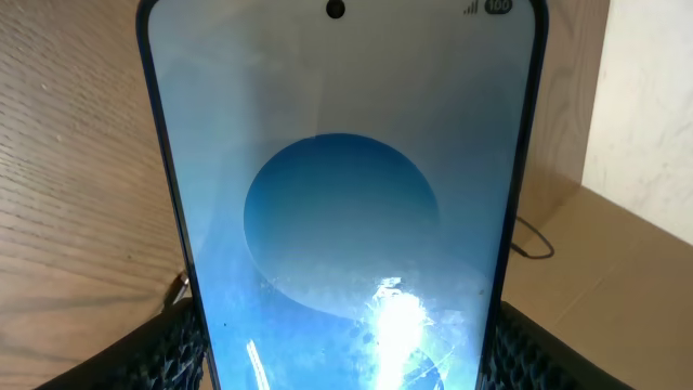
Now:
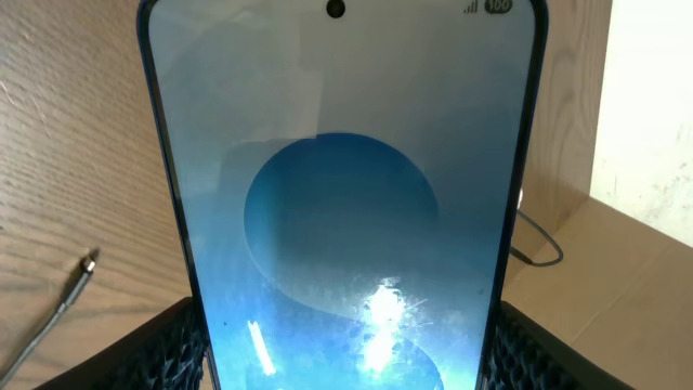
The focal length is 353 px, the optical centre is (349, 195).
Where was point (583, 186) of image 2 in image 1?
[575, 177]
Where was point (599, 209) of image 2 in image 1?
[589, 197]
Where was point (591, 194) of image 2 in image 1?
[583, 183]
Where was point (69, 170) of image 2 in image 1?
hidden
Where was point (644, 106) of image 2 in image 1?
[632, 113]
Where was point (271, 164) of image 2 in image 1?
moved
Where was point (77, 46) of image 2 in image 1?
hidden
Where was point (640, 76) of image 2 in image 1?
[629, 87]
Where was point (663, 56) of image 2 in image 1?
[649, 73]
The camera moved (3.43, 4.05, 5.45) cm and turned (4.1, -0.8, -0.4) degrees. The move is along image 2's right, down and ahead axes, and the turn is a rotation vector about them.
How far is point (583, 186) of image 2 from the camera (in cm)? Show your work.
Same point in image 1: (575, 177)
Lens distortion: small
Without the rotation = (575, 177) rotated by (-4.1, 0.8, 0.4) degrees = (582, 204)
Disparity in y = 204 - 186 = 18 px
Pixels from centre = 204 - 195 = 9 px
Depth = (focal length × move down - pixels from centre × move ahead) / disparity = (353 × 4.05 - 9 × 5.45) / 18 = (1429.65 - 49.05) / 18 = 1380.6 / 18 = 76.7 cm
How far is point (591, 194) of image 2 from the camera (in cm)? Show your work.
Same point in image 1: (583, 183)
Lens distortion: small
Without the rotation = (583, 183) rotated by (-4.1, 0.8, 0.4) degrees = (590, 210)
Disparity in y = 210 - 194 = 16 px
Pixels from centre = 210 - 195 = 15 px
Depth = (focal length × move down - pixels from centre × move ahead) / disparity = (353 × 4.05 - 15 × 5.45) / 16 = (1429.65 - 81.75) / 16 = 1347.9 / 16 = 84.2 cm
